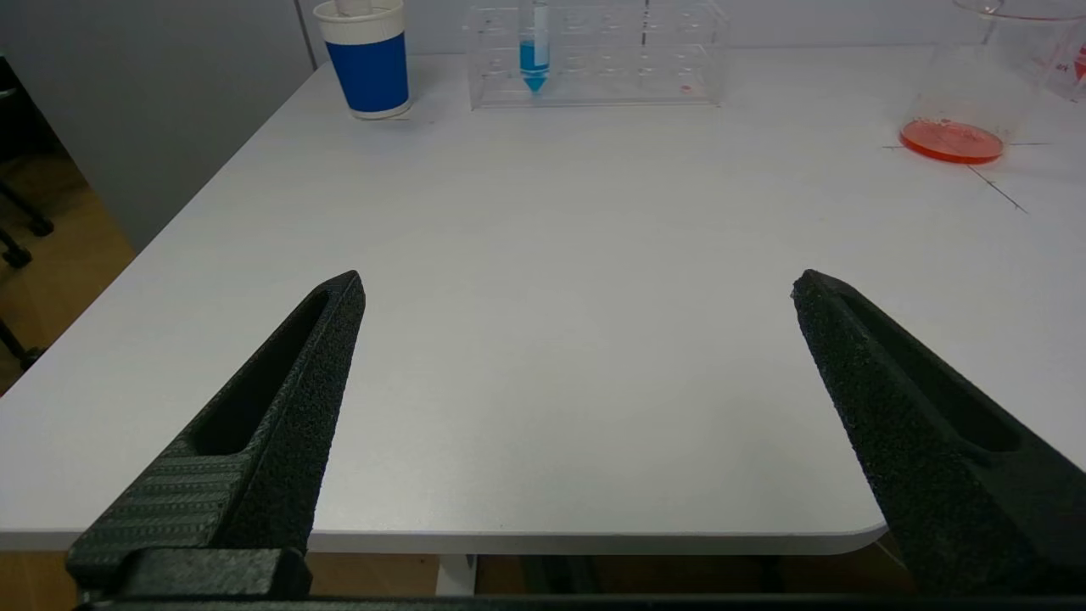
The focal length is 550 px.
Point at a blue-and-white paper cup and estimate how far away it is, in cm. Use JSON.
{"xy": [363, 39], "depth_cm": 46.9}
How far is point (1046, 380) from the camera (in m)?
0.26
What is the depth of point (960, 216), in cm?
36.2
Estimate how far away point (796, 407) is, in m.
0.25
